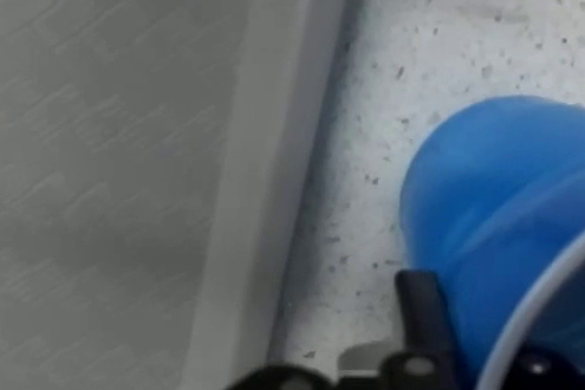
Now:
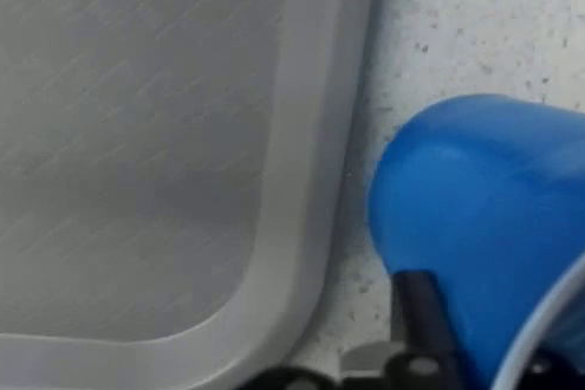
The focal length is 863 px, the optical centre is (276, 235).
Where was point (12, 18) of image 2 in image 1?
out of view
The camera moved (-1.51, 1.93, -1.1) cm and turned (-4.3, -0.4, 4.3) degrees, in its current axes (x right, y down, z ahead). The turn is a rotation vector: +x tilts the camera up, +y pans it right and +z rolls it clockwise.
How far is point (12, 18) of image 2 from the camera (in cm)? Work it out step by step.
In image 1: out of view, so can't triangulate
Estimated depth ≈ 22.5 cm
